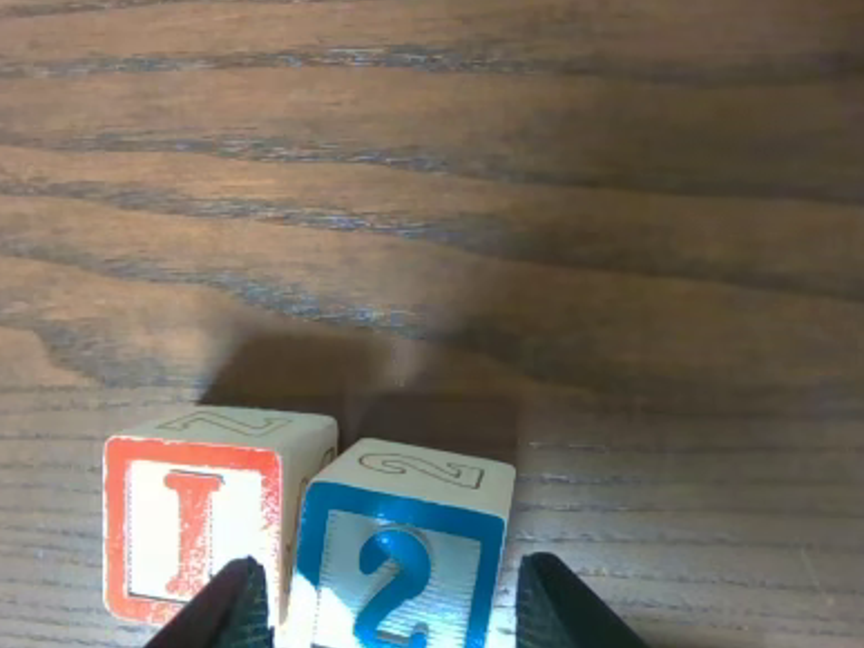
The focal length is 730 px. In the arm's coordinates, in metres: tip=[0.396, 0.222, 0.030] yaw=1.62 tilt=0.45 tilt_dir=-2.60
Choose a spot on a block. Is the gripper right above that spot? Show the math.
Block: at (208, 470)
Going straight down, the gripper lands at: (395, 590)
Offset right in the picture: about -0.029 m
Offset up in the picture: about 0.015 m
Picture right, in the arm's axes = (cos(yaw), sin(yaw)) = (cos(1.62), sin(1.62)) = (-0.049, 0.999)
Picture up, in the arm's axes = (-sin(yaw), cos(yaw)) = (-0.999, -0.049)
Move = offset right * picture right + offset up * picture up = -0.029 * (-0.049, 0.999) + 0.015 * (-0.999, -0.049) = (-0.014, -0.030) m
Target = tip + move = (0.396, 0.222) + (-0.014, -0.030) = (0.382, 0.192) m
Distance to move = sqrt((-0.014)^2 + (-0.030)^2) = 0.033 m
Lined up (within 0.02 m)? 0.033 >= 0.02, so no
